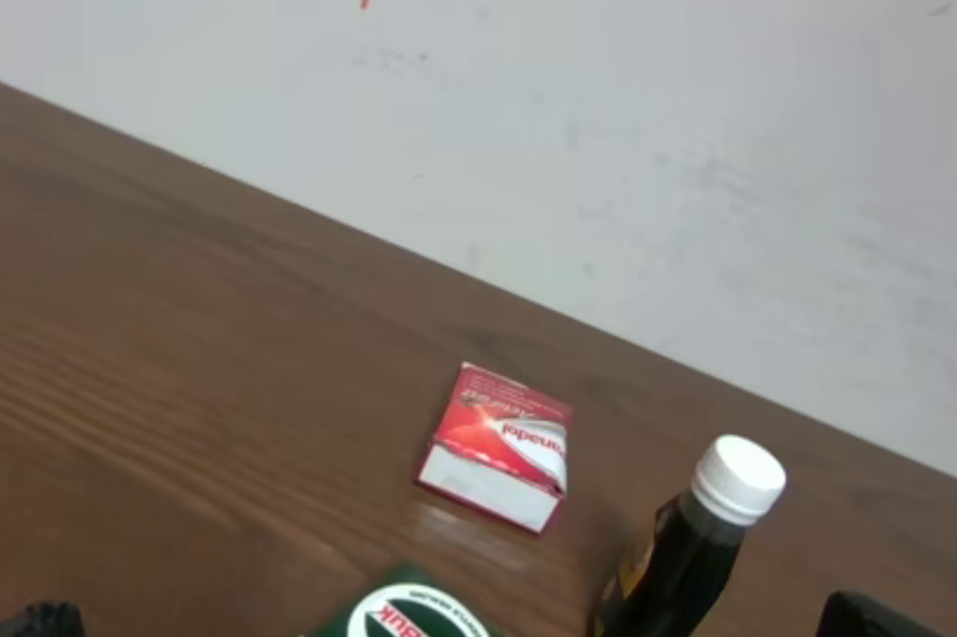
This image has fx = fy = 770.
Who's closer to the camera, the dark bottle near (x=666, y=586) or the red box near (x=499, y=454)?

the dark bottle

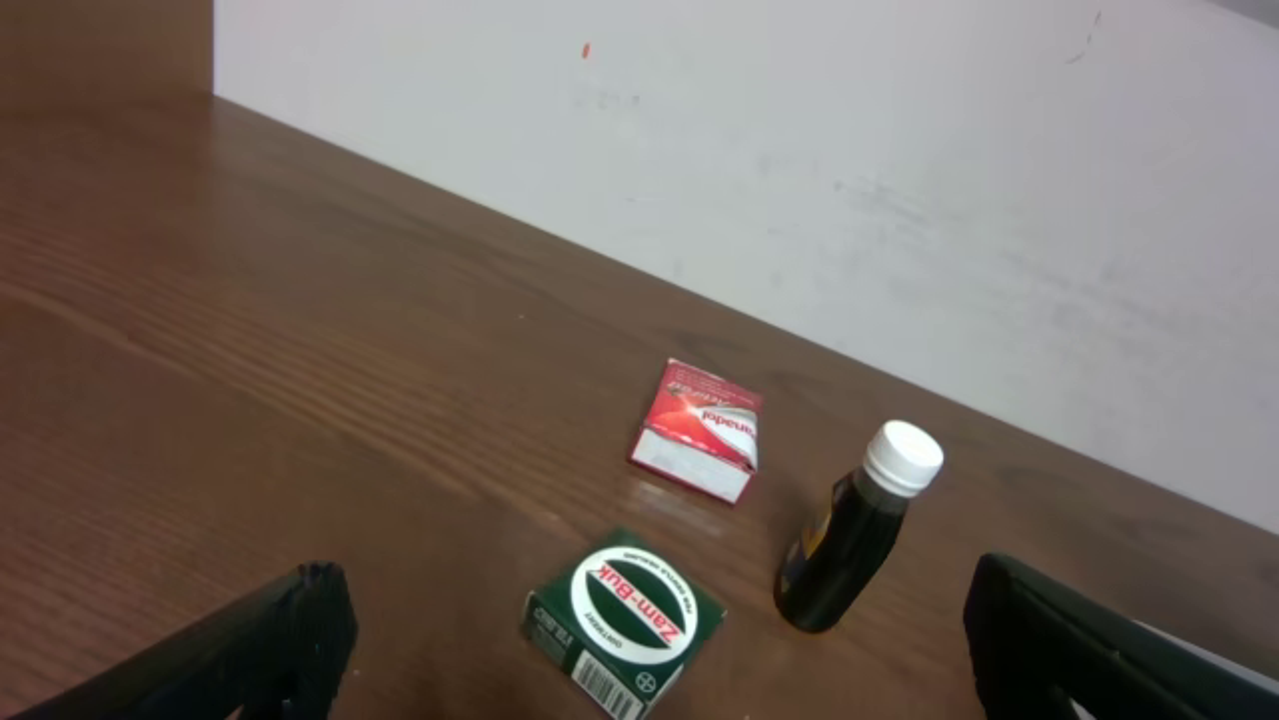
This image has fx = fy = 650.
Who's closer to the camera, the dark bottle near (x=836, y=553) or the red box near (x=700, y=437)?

the dark bottle

